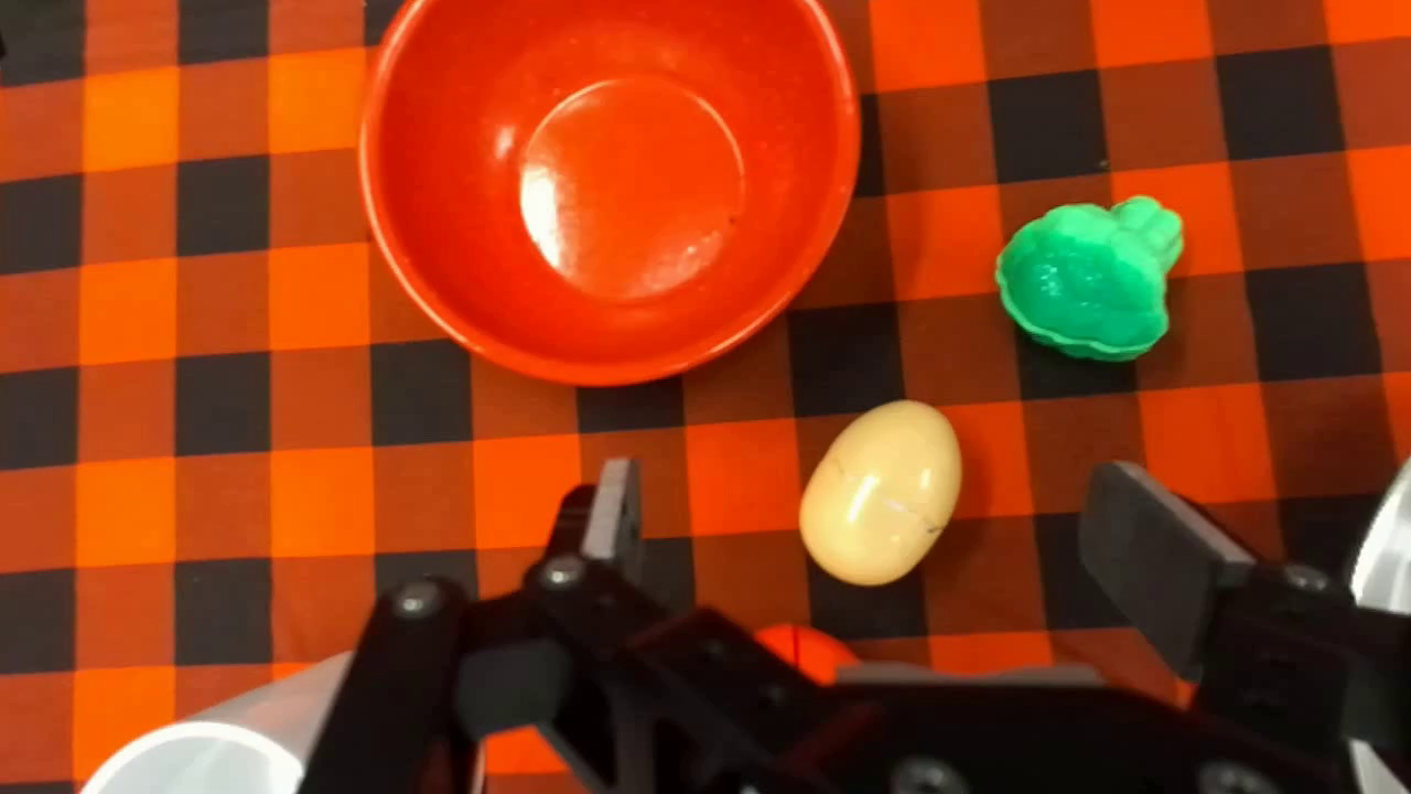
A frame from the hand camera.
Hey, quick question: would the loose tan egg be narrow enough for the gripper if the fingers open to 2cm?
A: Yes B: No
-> B
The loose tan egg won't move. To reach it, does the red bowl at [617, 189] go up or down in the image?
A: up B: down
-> B
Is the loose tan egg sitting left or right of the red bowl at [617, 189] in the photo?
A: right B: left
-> A
